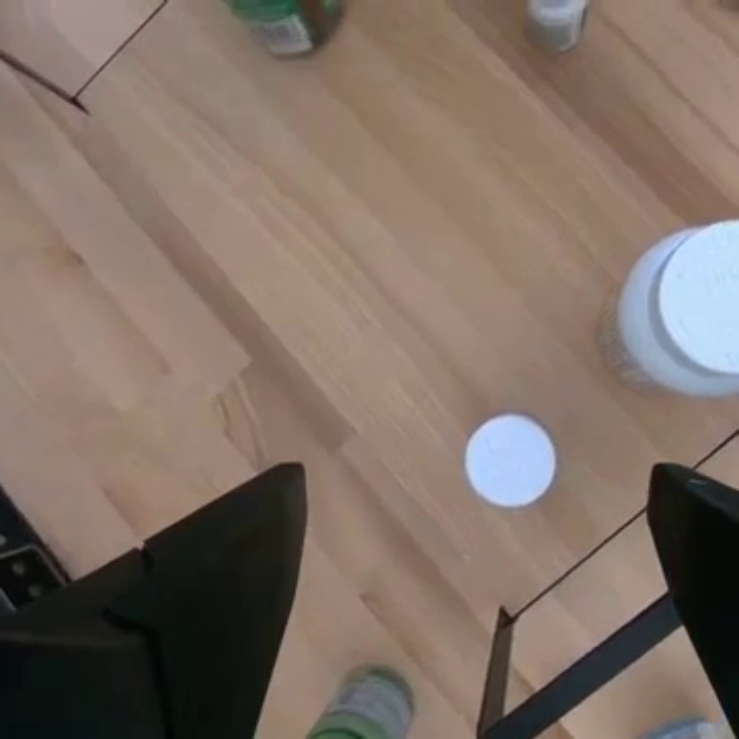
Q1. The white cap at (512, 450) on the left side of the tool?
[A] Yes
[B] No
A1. B

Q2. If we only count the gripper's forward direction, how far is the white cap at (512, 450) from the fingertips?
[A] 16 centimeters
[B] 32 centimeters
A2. A

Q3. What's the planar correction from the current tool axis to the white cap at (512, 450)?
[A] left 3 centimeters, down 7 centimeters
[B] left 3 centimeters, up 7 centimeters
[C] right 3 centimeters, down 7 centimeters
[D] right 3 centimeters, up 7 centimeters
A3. C

